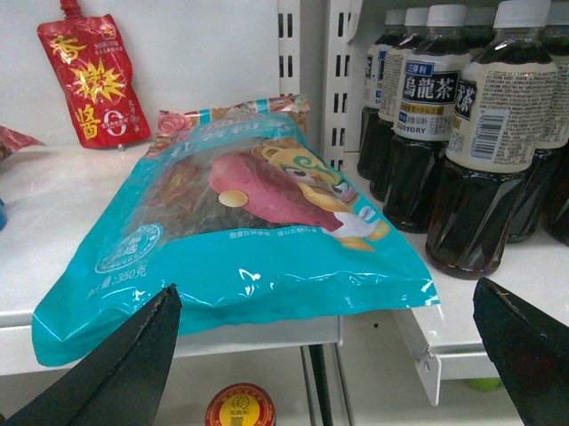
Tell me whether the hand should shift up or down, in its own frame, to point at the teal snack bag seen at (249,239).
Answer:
down
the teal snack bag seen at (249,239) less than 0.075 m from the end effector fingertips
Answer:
no
